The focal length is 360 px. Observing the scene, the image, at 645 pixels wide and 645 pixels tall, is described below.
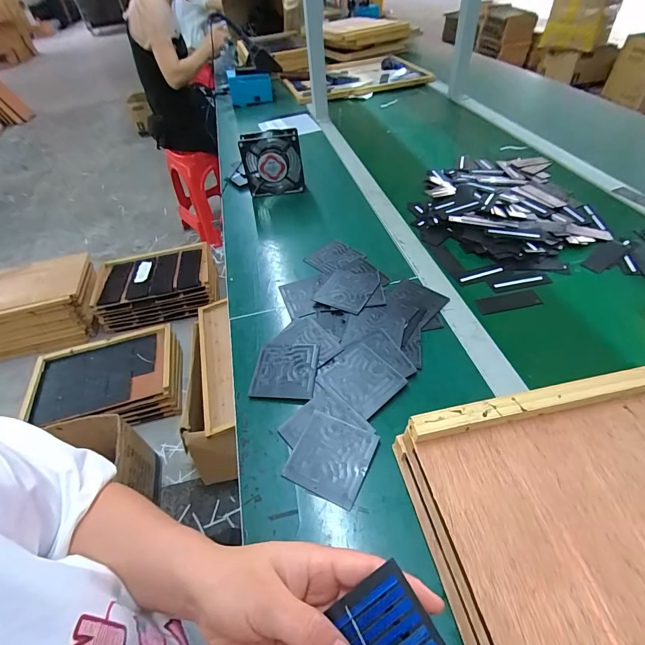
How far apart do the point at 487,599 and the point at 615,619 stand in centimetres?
8.3

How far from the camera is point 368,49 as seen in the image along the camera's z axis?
5.068ft

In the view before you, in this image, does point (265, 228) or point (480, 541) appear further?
point (265, 228)

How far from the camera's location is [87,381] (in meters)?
1.200

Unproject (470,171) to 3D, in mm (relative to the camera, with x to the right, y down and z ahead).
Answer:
(326, -331, 787)

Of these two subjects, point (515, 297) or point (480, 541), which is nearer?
point (480, 541)

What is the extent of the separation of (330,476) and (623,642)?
235mm

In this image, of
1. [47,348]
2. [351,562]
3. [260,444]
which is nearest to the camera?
[351,562]

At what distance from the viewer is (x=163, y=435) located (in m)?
1.174

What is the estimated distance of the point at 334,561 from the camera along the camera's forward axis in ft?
0.750

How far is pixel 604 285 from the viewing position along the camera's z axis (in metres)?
0.531

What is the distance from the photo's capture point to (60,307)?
4.603 ft

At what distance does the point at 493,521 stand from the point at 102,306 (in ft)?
5.050

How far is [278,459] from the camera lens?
38.7cm

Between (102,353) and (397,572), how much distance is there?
4.445 ft

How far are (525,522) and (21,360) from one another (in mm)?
1725

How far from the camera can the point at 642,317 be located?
48.7cm

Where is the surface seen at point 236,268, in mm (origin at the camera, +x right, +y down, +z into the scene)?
(-152, -96, 633)

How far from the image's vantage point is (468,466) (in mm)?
315

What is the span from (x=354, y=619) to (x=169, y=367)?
1.192 meters

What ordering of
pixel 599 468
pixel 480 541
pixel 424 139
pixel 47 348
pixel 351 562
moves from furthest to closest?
pixel 47 348 > pixel 424 139 > pixel 599 468 > pixel 480 541 > pixel 351 562

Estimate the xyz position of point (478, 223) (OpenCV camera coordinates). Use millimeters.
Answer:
(274, -175, 631)

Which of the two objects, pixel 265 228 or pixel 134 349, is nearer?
pixel 265 228
